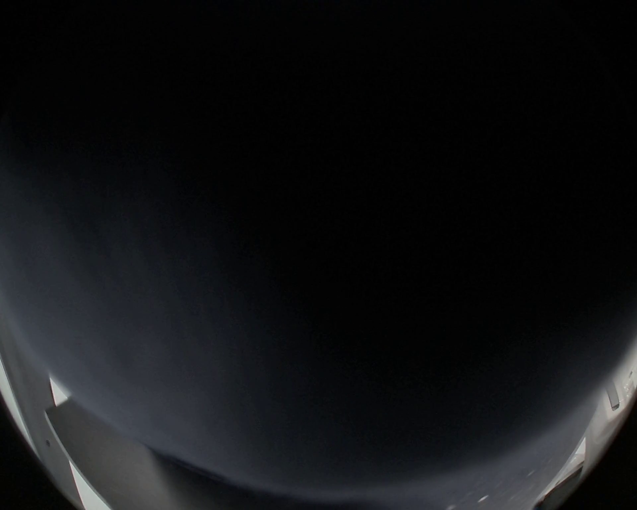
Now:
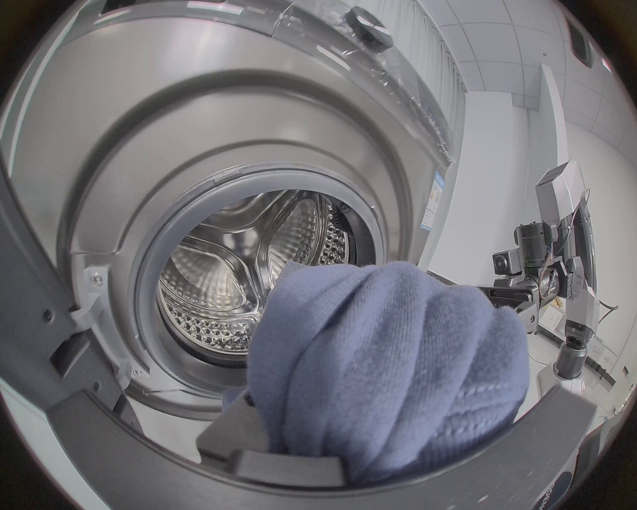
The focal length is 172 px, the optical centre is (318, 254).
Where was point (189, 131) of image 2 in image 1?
out of view
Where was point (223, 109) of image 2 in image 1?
out of view
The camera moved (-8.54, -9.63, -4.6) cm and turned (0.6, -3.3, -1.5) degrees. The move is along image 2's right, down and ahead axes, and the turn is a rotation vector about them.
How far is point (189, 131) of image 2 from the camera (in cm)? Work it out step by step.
Match in image 1: out of view, so can't triangulate
Depth by eye ≈ 8.2 cm
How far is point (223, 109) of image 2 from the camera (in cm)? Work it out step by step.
Match in image 1: out of view, so can't triangulate
Depth by eye ≈ 8.6 cm
